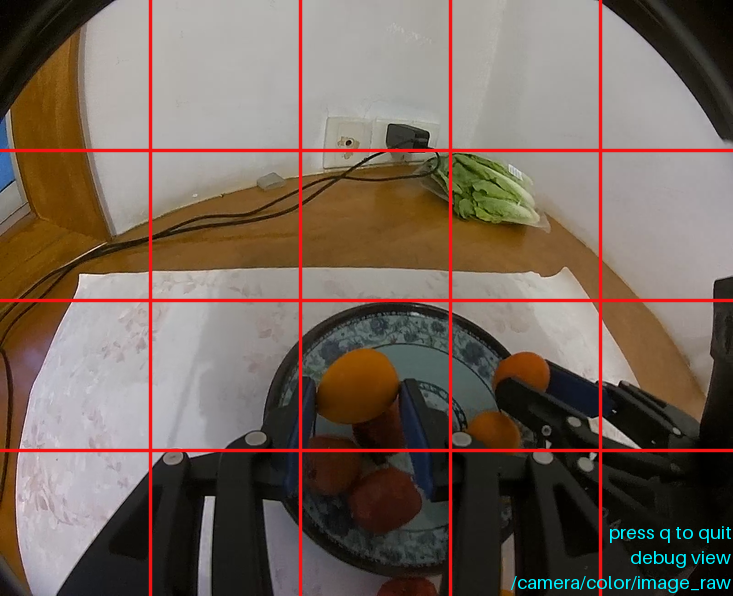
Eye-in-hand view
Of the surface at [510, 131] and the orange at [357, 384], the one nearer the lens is the orange at [357, 384].
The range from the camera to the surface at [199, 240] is twenty-six centimetres.
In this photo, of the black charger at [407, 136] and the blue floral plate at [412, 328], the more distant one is the black charger.
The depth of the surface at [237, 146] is thirty centimetres.
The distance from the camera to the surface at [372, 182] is forty centimetres.
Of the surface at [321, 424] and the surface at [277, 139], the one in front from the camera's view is the surface at [321, 424].
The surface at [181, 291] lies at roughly twenty-one centimetres from the camera.
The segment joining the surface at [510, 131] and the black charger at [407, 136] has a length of thirty-one centimetres.
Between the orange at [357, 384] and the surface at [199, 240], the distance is twenty-five centimetres.
